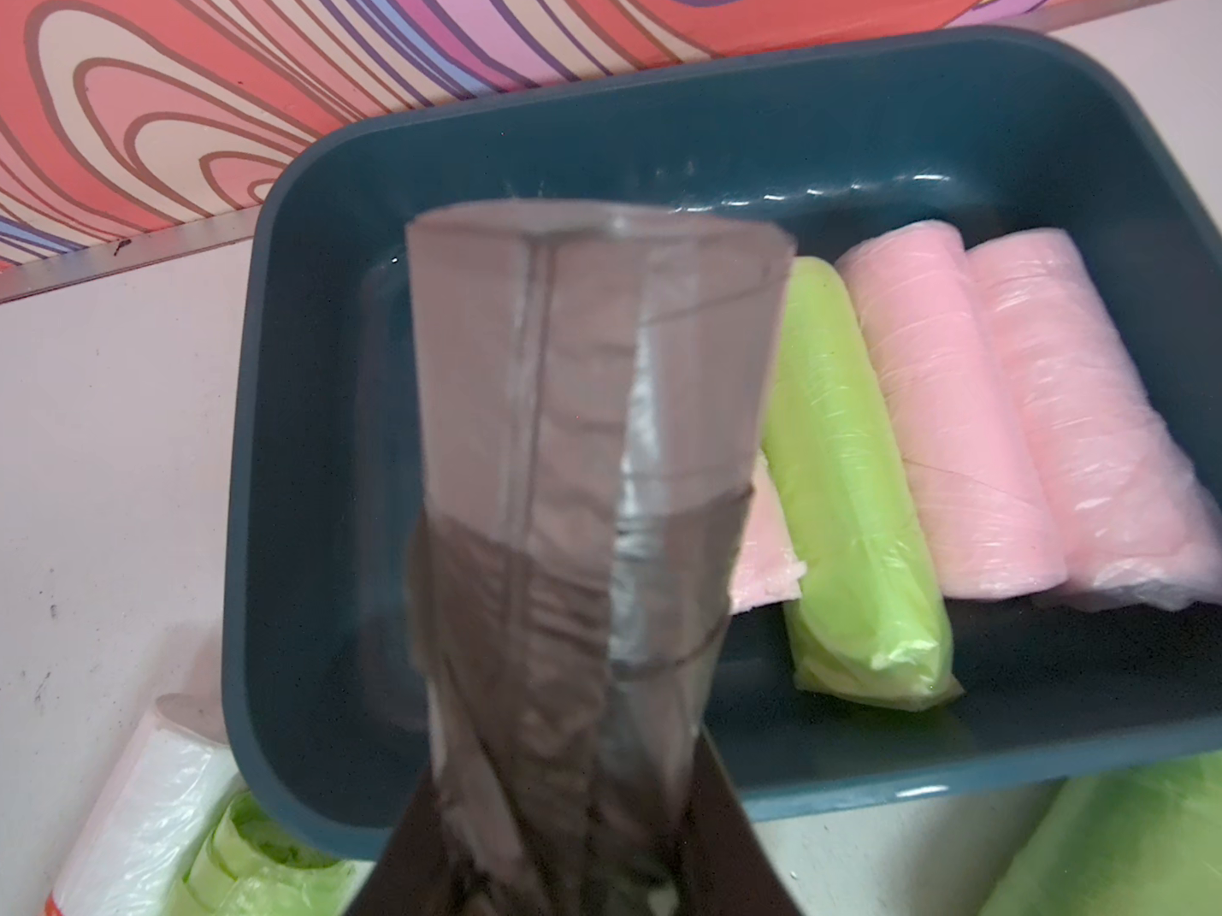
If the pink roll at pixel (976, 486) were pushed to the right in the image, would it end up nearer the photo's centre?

no

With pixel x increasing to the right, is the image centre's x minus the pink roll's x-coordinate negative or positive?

negative

